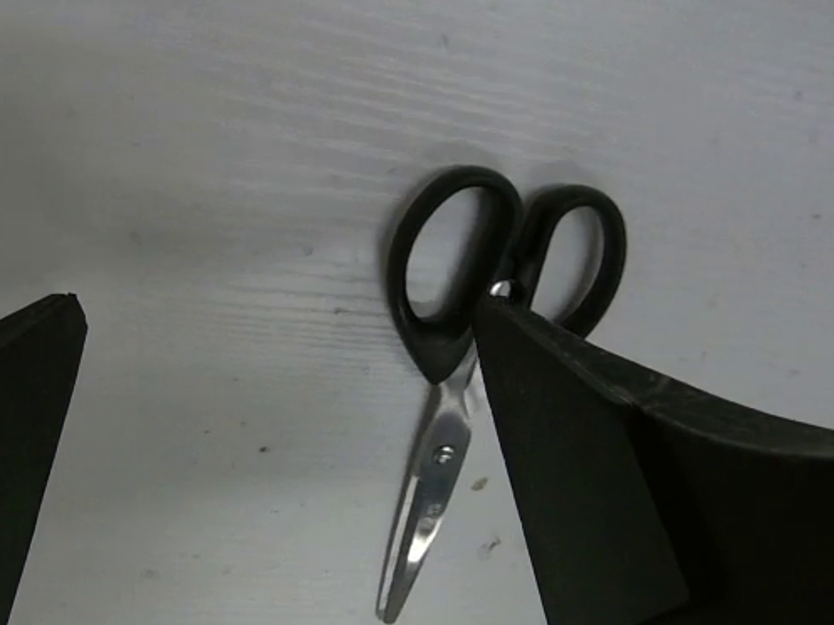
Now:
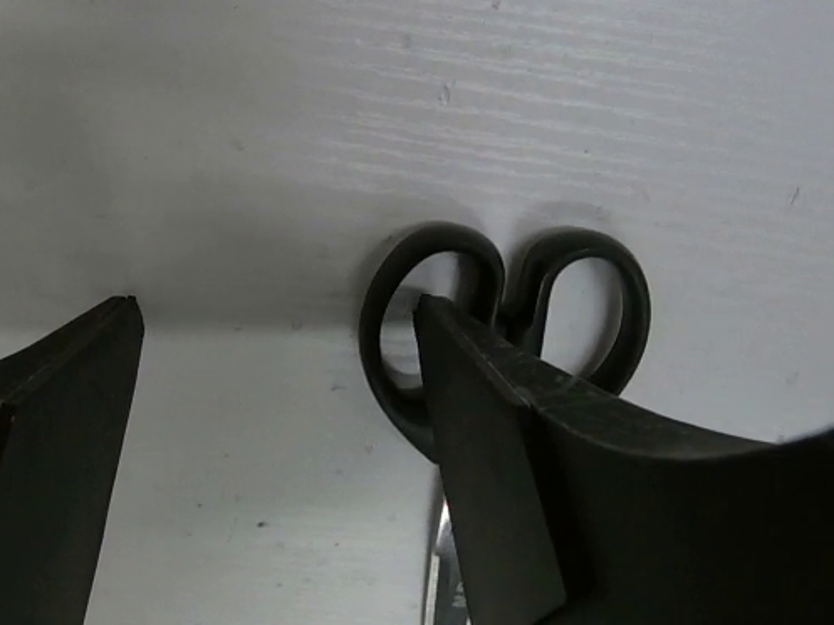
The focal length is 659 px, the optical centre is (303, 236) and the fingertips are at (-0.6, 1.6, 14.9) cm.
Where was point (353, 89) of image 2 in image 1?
[365, 36]
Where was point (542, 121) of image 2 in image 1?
[522, 70]
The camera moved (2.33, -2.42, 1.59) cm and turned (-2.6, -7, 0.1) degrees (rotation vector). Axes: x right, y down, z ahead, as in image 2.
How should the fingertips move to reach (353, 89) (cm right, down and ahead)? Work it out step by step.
Match in image 1: (365, 36)
Lens distortion: small
Without the rotation = (365, 36) rotated by (2.6, 7, -0.1) degrees = (449, -2)
Shift in x = 449 − 353 = 96 px
Pixels from centre = 449 − 303 = 146 px
Depth = (focal length × move right − pixels from centre × move ahead) ÷ shift = (659 × 2.33 − 146 × 1.59) ÷ 96 = (1535.47 − 232.14) ÷ 96 = 1303.33 ÷ 96 = 13.6 cm
Right of the camera = (x − centre x) × depth ÷ focal length = (353 − 303) × 13.6 ÷ 659 = 1.0 cm
Down from the camera = (y − centre y) × depth ÷ focal length = (89 − 236) × 13.6 ÷ 659 = -3.0 cm
Offset = (right, down, depth) − fingertips = (1.0, -3.0, 13.6) − (-0.6, 1.6, 14.9) = (1.6, -4.6, -1.3) cm
Would closing now pinch that exact spot? no
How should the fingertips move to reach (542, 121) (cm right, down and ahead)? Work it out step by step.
Match in image 1: (522, 70)
Lens distortion: small
Without the rotation = (522, 70) rotated by (2.6, 7, -0.1) degrees = (619, 28)
Shift in y = 28 − 121 = -93 px
Pixels from centre = 28 − 236 = -208 px
Depth = (focal length × move down − pixels from centre × move ahead) ÷ shift = (659 × (-2.42) − (-208) × 1.59) ÷ (-93) = (-1594.78 − (-330.72)) ÷ (-93) = -1264.06 ÷ (-93) = 13.6 cm
Right of the camera = (x − centre x) × depth ÷ focal length = (542 − 303) × 13.6 ÷ 659 = 4.9 cm
Down from the camera = (y − centre y) × depth ÷ focal length = (121 − 236) × 13.6 ÷ 659 = -2.4 cm
Offset = (right, down, depth) − fingertips = (4.9, -2.4, 13.6) − (-0.6, 1.6, 14.9) = (5.5, -4.0, -1.3) cm
Would closing now pinch that exact spot? no
